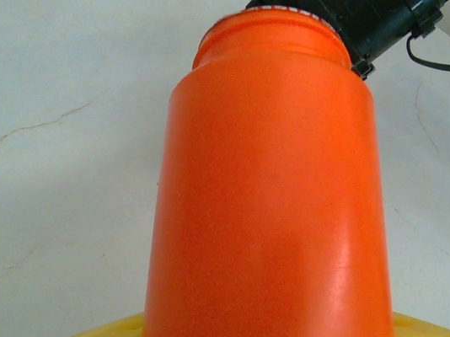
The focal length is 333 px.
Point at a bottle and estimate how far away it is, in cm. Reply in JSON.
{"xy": [266, 237], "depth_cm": 5.7}
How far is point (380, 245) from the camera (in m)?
0.07
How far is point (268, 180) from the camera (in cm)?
6.0
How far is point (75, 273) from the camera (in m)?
0.21
